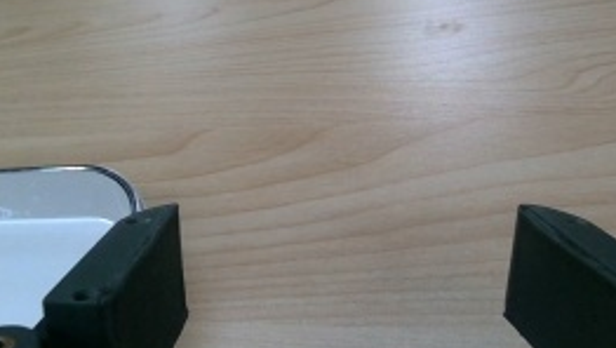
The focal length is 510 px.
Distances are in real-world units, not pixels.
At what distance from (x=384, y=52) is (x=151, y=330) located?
179 mm

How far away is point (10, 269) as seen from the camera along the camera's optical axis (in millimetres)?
176

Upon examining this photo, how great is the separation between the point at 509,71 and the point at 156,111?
150 mm

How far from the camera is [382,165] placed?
18.6 cm

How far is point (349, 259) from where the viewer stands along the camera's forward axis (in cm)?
16.2

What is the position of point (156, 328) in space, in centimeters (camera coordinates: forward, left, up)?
(8.4, 2.6, -2.6)

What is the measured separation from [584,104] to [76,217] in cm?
19.2

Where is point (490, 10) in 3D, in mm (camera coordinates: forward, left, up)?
(239, -83, 75)

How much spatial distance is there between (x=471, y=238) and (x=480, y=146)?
41 mm

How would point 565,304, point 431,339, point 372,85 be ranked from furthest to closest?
point 372,85 > point 431,339 > point 565,304

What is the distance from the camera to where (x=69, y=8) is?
1.025 feet

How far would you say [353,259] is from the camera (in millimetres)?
161

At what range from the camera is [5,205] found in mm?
188

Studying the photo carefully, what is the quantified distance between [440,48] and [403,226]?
0.097 metres

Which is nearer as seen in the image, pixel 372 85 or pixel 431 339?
pixel 431 339

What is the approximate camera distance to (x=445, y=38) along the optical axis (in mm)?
231

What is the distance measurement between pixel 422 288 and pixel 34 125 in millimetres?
192

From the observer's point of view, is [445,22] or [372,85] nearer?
[372,85]

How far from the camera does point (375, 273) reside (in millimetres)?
156

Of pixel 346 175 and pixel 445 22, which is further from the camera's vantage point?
pixel 445 22

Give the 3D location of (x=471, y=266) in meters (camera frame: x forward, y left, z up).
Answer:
(0.153, -0.049, -0.028)

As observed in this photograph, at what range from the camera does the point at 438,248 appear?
0.159 metres

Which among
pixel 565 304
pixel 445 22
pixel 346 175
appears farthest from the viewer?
pixel 445 22
